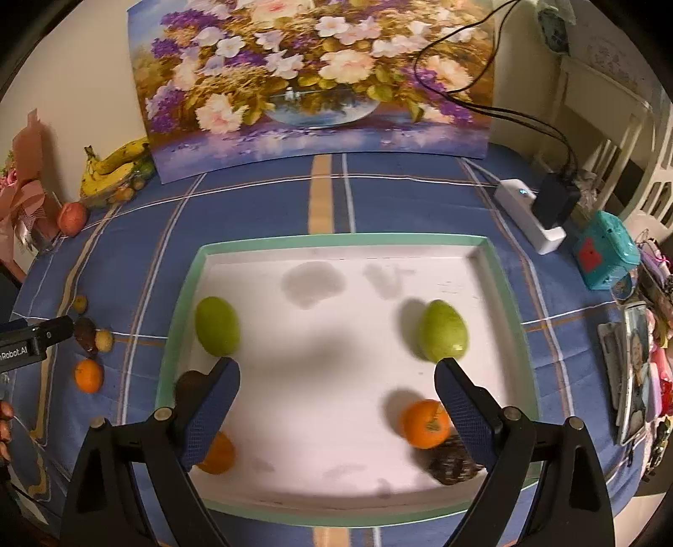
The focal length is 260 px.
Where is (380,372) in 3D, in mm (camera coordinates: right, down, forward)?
(36, 66, 194)

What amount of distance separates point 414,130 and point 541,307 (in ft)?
1.030

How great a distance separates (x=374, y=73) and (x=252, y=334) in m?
0.380

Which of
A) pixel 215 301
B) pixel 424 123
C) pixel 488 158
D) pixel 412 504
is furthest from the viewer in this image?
pixel 488 158

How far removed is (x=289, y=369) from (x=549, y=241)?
32.9cm

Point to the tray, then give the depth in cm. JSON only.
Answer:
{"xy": [184, 294], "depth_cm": 21.0}

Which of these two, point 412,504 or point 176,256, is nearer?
point 412,504

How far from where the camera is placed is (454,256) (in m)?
0.249

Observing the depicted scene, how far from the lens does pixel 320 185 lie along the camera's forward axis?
0.316 meters

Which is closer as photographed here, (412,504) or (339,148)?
(412,504)

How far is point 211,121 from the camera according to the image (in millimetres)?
313

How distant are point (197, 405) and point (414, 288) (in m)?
0.205

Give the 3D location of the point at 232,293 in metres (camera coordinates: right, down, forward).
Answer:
(-0.101, 0.005, 0.238)

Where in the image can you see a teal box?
(606, 252)

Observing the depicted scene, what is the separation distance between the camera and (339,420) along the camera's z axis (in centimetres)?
17.5

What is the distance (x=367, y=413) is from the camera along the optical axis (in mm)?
177

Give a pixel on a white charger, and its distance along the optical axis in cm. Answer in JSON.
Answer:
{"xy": [530, 214], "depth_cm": 25.3}

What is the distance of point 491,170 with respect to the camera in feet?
1.141

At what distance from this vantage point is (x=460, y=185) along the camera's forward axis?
32.0cm

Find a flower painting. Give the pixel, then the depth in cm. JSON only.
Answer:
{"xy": [311, 85], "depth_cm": 28.8}

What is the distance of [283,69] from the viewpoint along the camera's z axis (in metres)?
0.266
